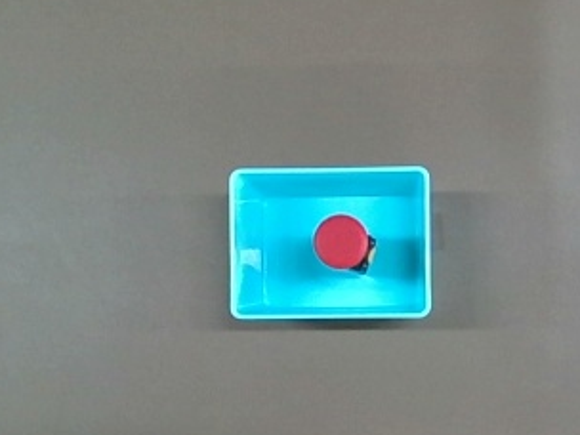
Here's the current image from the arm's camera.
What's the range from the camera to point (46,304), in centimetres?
64.2
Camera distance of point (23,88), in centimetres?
67.1
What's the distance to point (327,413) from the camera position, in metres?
0.588
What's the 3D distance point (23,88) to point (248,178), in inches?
9.0
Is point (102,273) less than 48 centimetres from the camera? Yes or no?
no
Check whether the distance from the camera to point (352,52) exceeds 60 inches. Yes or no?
no
